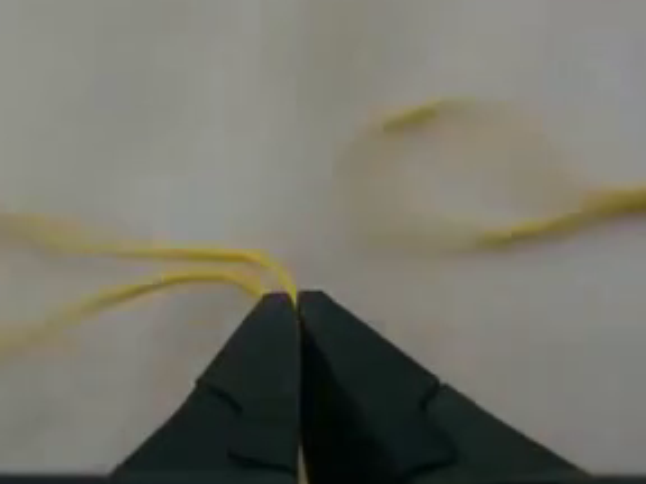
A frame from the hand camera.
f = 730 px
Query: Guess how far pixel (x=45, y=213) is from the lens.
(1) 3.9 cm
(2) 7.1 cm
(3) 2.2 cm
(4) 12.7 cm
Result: 4
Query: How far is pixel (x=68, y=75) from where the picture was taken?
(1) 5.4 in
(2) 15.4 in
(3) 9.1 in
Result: 1
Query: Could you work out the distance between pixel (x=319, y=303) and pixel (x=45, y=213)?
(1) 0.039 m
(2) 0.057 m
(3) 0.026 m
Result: 2
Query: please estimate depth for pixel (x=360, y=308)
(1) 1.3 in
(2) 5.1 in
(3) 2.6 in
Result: 2
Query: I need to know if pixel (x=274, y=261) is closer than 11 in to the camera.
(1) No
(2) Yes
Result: 2
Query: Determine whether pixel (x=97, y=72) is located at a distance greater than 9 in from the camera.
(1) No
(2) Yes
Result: 1
